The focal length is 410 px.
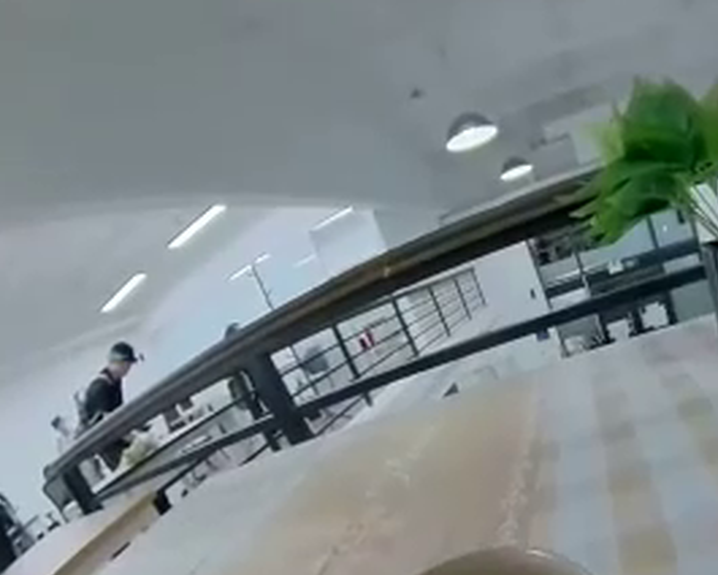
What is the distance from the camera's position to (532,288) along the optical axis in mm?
6264

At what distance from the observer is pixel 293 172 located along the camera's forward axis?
400.4 cm

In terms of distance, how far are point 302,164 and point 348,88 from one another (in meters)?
0.885

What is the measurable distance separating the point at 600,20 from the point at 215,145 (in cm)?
379.9

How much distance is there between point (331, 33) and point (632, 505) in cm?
406.5

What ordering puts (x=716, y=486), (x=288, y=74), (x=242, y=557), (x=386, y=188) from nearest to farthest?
(x=716, y=486)
(x=242, y=557)
(x=288, y=74)
(x=386, y=188)

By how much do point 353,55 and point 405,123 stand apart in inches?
49.53

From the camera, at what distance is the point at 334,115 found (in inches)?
165.47

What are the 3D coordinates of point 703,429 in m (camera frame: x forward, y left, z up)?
(0.211, -0.242, -0.098)

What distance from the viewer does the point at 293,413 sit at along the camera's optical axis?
107.1cm

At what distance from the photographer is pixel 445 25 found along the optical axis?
3780mm

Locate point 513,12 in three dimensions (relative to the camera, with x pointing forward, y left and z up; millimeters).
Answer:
(3648, -1200, 2741)

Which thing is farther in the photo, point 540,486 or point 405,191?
point 405,191

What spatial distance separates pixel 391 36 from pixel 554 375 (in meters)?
4.070

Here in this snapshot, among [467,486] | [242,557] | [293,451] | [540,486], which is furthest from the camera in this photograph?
[293,451]

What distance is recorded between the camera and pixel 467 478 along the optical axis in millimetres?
333

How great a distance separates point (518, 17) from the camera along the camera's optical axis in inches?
146.36

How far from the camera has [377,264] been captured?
0.874 metres

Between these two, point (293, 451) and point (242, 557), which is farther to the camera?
point (293, 451)

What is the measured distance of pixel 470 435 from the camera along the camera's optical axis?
0.427 metres

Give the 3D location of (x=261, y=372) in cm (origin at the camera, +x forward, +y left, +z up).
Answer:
(107.6, 24.6, -20.1)

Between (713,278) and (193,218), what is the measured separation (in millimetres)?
5680
